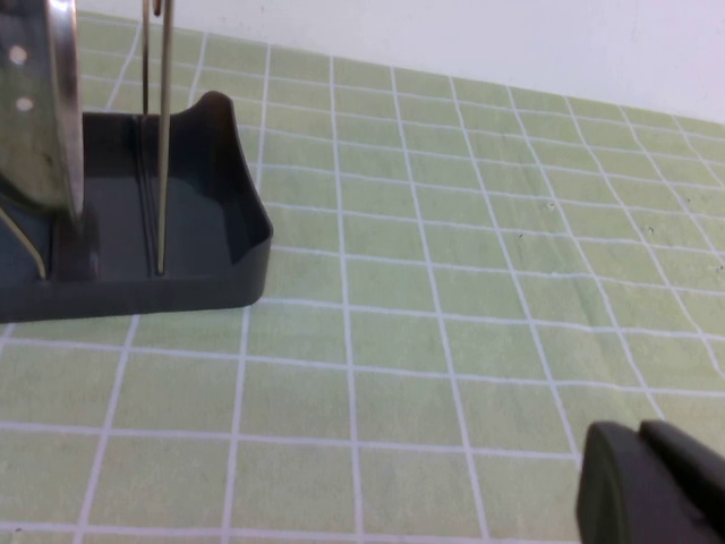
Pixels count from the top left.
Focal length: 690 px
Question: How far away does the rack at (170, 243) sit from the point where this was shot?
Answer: 14.7 inches.

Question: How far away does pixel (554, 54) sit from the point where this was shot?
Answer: 23.8 inches.

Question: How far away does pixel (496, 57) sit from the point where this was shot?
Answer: 23.8 inches.

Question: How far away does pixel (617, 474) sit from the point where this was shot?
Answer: 3.7 inches.

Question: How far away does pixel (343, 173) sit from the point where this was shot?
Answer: 18.3 inches.

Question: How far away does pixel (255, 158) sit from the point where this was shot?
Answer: 17.9 inches.

